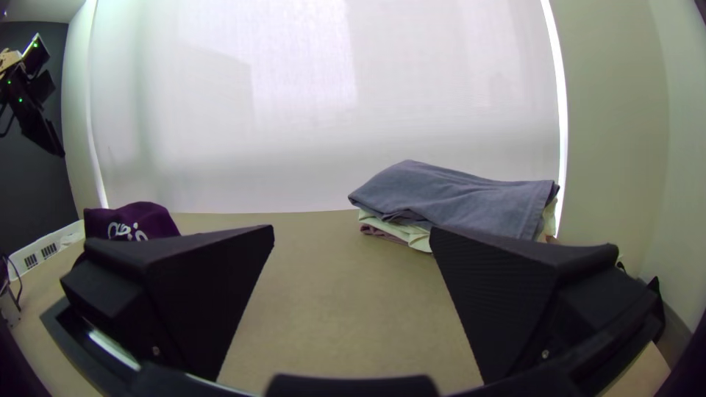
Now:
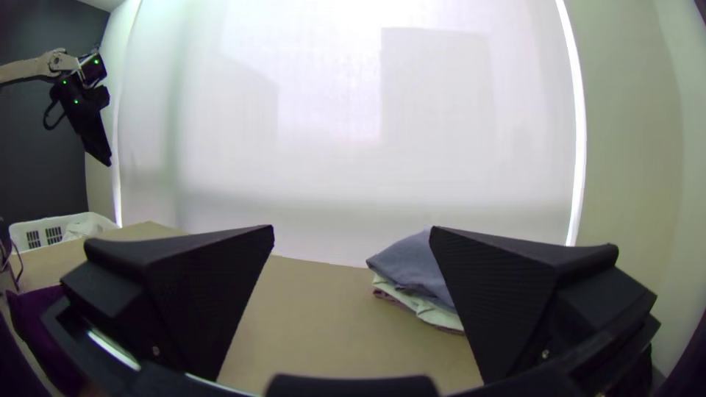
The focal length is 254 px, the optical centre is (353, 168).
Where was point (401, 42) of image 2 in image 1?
out of view
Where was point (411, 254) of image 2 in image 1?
[394, 182]
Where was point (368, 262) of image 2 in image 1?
[350, 197]
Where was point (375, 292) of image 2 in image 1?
[363, 229]
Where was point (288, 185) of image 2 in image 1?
[262, 140]
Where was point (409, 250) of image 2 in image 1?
[391, 179]
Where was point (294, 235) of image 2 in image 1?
[276, 190]
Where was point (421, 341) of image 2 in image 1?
[418, 271]
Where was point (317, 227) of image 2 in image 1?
[297, 177]
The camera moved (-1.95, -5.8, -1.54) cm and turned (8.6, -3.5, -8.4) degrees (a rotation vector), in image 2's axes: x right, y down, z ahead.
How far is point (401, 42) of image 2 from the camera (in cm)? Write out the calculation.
Match in image 1: out of view, so can't triangulate
Depth by eye ~ 61.3 cm
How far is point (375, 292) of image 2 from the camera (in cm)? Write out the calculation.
Match in image 1: (363, 229)
Lens distortion: too large to triangulate
Depth by eye ~ 43.6 cm
